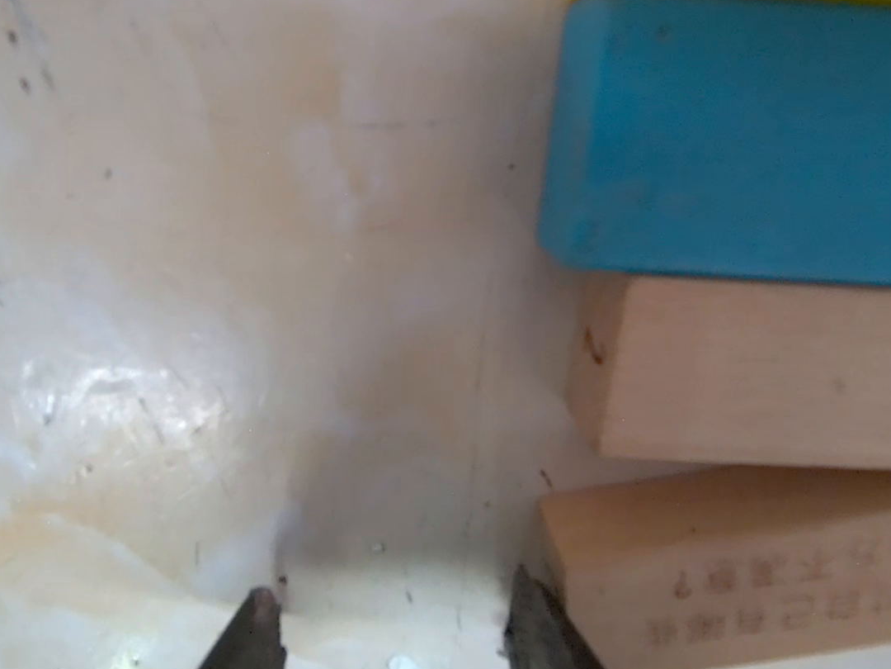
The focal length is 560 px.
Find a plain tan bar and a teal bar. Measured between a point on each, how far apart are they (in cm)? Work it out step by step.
Plain tan bar: pixel (865, 372), depth ~ 7.4 cm
Teal bar: pixel (873, 139), depth ~ 6.3 cm
Offset in the image plane ~ 2.7 cm
Depth offset = 7.4 - 6.3 = 1.1 cm
Distance = sqrt(offset in the image plane**2 + depth offset**2) = sqrt(2.7**2 + 1.1**2) = 2.9 cm
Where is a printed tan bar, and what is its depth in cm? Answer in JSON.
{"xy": [804, 576], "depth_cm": 8.4}
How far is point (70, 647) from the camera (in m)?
0.102
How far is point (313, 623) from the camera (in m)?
0.102
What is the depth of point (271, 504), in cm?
9.4
